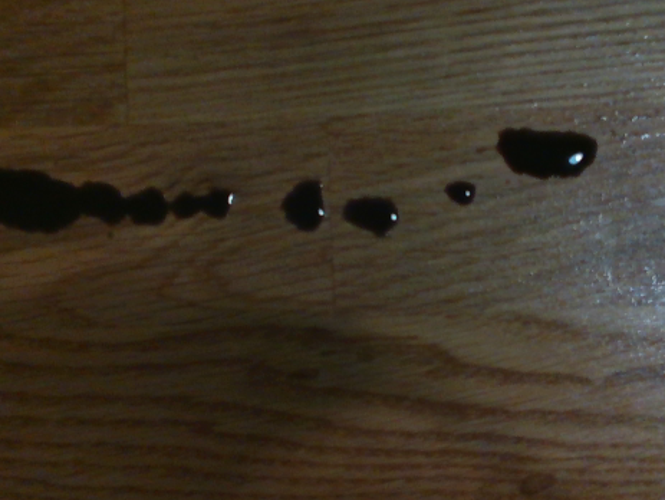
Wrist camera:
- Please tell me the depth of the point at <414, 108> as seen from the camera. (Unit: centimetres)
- 21.8 centimetres.
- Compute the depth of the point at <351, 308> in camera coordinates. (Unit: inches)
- 8.6 inches.
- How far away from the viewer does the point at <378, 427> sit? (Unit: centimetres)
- 21.6 centimetres.
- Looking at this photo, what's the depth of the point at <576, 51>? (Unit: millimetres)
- 215 millimetres.
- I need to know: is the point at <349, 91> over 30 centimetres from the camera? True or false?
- False.
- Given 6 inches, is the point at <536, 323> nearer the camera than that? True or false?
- False.
